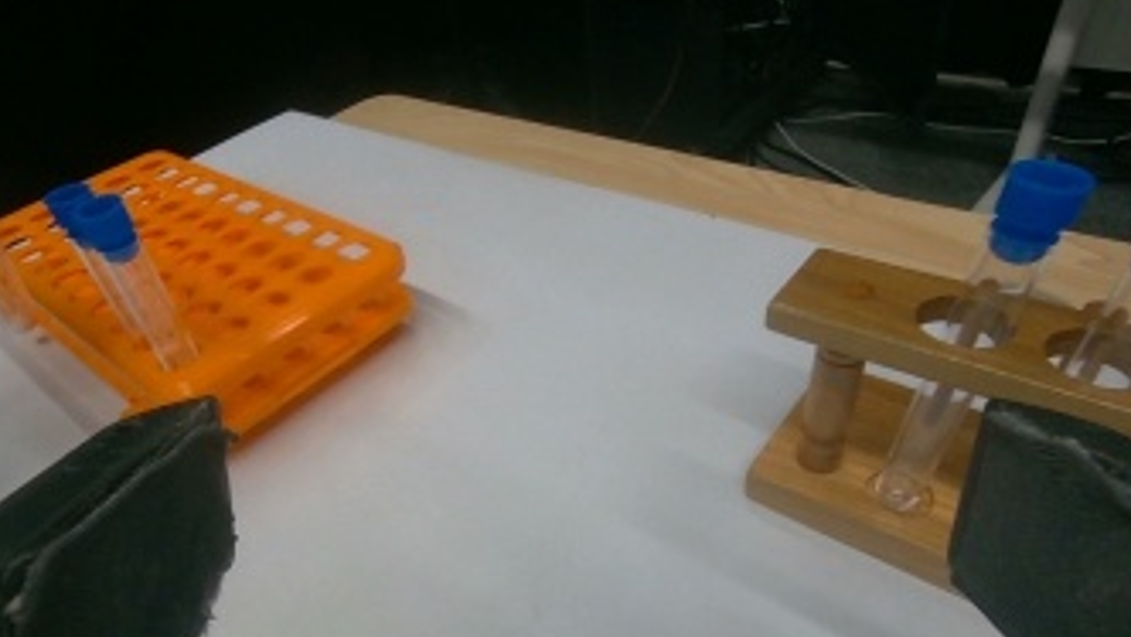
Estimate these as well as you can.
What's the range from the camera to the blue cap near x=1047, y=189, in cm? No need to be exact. 16cm.
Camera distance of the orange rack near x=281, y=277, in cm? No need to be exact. 33cm.
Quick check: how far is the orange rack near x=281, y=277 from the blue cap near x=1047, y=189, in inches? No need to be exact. 11in.
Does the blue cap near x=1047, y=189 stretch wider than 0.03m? No.
